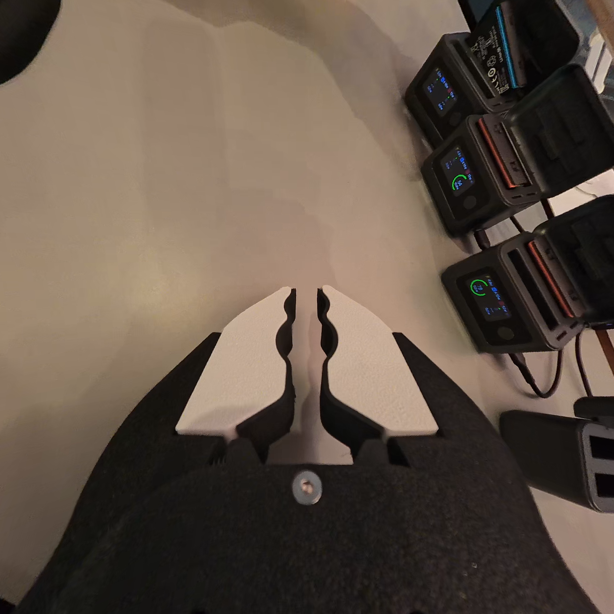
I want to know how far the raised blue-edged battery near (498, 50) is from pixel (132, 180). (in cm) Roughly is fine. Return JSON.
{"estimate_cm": 28}
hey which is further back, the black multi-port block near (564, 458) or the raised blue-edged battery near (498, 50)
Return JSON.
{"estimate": "raised blue-edged battery"}
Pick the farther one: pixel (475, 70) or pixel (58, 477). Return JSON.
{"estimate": "pixel (475, 70)"}
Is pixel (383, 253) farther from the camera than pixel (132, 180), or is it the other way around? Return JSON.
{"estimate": "pixel (383, 253)"}
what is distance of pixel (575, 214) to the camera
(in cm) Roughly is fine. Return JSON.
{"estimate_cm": 16}
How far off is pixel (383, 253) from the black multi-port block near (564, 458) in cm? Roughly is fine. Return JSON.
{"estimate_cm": 17}
